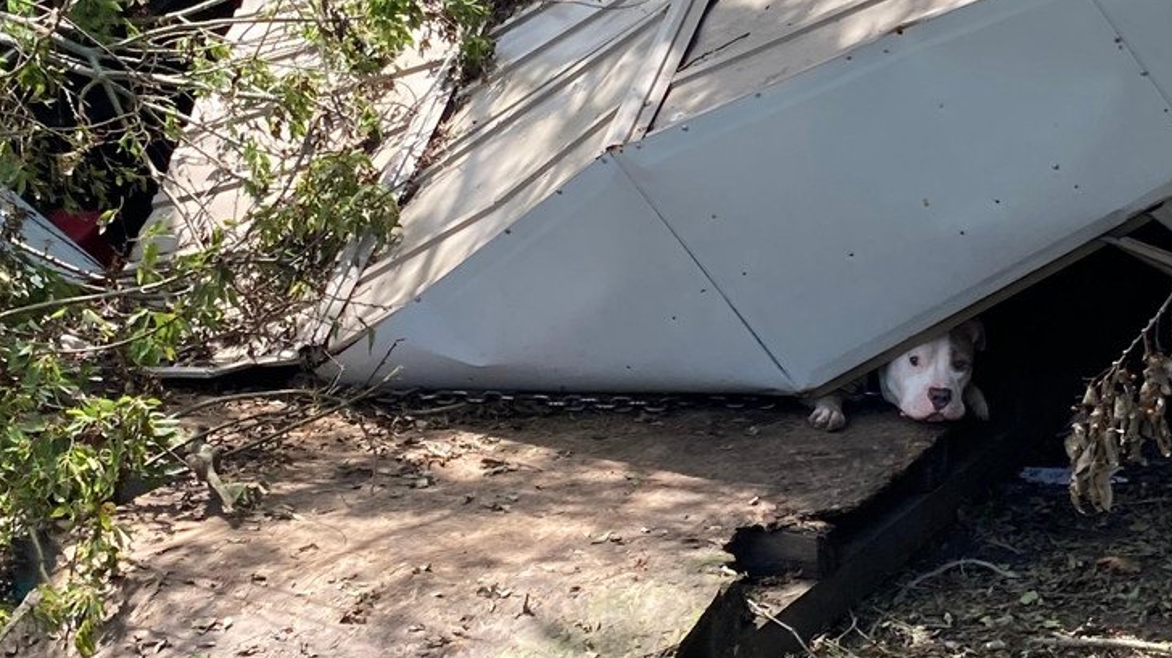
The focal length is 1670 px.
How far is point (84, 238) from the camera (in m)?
8.055
